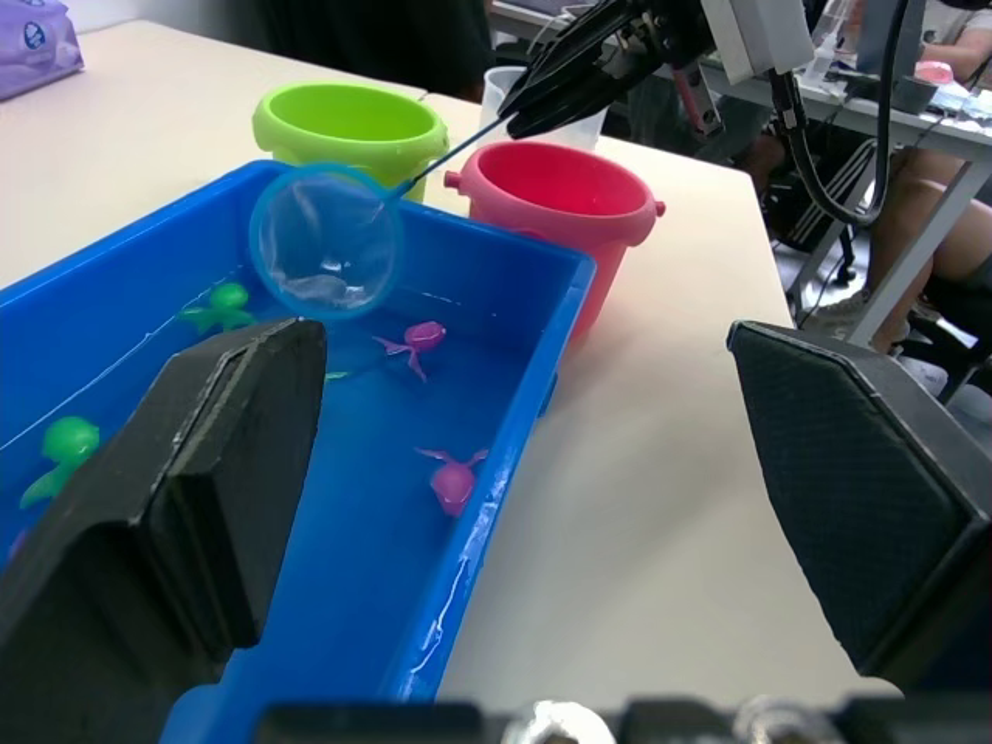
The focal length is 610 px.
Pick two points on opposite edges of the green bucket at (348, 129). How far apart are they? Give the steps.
Actual span ≈ 10.6 cm
Endpoints: (257, 106), (442, 153)
Apparent span = sqrt((442 - 257)^2 + (153 - 106)^2) = 191 px
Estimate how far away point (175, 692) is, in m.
0.064
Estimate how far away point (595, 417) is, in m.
0.318
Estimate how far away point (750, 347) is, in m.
0.093
